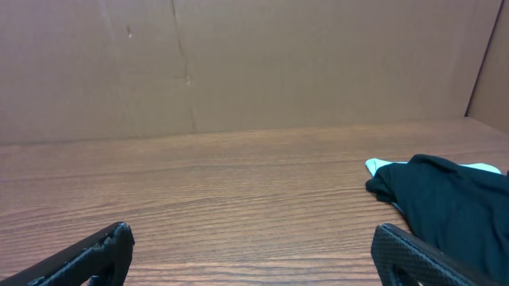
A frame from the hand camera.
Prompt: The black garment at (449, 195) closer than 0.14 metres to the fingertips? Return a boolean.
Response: false

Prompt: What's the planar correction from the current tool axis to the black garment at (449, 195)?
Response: 0.249 metres to the right and 0.125 metres down

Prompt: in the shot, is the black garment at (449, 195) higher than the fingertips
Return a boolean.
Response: true

